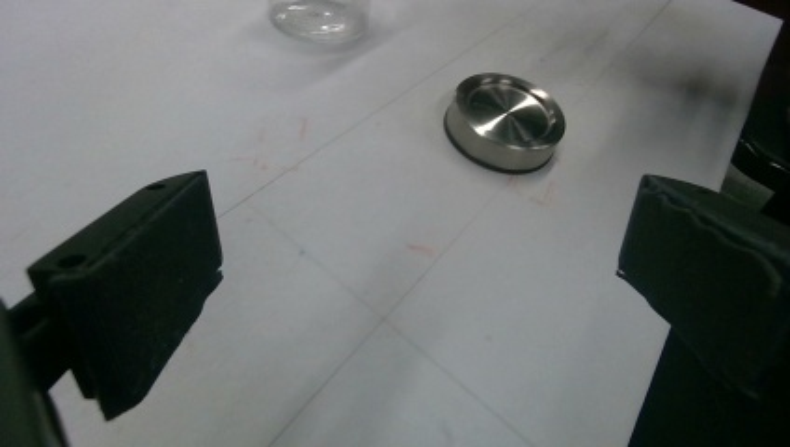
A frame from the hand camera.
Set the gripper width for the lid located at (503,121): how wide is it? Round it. 7 centimeters
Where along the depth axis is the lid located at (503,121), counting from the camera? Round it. 25 centimeters
